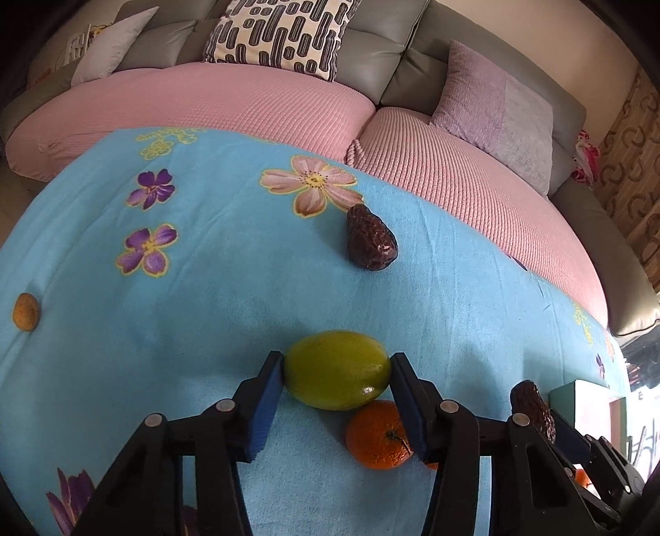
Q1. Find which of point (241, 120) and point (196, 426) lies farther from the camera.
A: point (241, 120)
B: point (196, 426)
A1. A: point (241, 120)

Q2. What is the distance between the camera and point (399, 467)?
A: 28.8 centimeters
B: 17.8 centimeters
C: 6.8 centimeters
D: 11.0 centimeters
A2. D: 11.0 centimeters

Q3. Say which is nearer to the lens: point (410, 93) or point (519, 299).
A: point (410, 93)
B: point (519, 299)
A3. B: point (519, 299)

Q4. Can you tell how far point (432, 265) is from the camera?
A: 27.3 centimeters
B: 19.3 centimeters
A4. B: 19.3 centimeters

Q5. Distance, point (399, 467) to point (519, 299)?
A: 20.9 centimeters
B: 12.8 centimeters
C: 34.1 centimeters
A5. A: 20.9 centimeters

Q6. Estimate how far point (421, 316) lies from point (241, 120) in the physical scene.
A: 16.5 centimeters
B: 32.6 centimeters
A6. B: 32.6 centimeters

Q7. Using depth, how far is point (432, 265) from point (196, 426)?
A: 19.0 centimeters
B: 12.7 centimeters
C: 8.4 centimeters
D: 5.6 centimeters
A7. A: 19.0 centimeters

